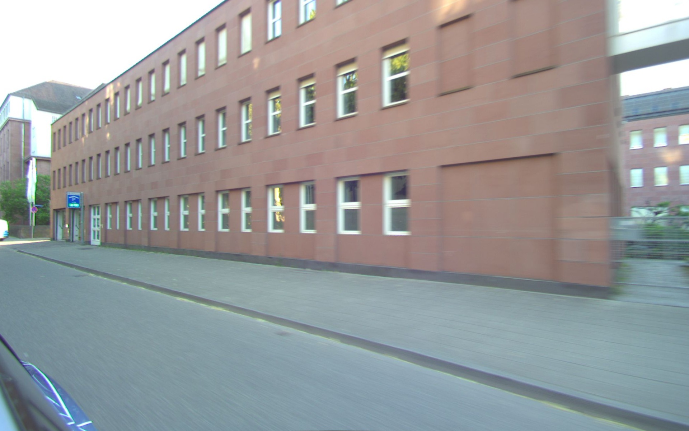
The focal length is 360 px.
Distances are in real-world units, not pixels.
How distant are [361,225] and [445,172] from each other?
2569mm

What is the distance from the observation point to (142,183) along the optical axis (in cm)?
1773

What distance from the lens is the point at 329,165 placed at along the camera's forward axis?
9.79 m

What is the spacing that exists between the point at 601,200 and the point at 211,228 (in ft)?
39.5

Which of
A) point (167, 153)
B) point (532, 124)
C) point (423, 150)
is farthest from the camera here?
point (167, 153)

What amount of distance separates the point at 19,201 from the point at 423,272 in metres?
49.0

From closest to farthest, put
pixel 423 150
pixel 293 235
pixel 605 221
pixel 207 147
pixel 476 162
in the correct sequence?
pixel 605 221 → pixel 476 162 → pixel 423 150 → pixel 293 235 → pixel 207 147

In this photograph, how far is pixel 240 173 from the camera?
12.5 m

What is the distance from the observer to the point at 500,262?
703 cm

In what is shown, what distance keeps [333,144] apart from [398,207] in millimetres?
2556

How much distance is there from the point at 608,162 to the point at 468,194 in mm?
2380

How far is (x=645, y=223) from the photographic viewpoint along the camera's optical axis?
5872mm

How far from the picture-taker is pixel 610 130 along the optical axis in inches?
228

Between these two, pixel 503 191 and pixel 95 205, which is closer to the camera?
pixel 503 191

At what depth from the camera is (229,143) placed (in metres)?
12.9

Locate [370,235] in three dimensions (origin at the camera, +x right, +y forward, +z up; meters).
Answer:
(0.79, 9.06, -0.52)

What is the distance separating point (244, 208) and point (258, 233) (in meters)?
1.41

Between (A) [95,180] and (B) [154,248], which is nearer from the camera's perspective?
(B) [154,248]

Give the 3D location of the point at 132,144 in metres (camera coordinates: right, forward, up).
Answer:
(-10.76, 18.66, 3.52)

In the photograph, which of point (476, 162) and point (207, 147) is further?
point (207, 147)

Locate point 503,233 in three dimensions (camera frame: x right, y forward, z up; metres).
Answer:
(3.23, 7.03, -0.36)

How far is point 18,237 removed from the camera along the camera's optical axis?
1385 inches

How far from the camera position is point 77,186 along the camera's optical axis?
2468 centimetres
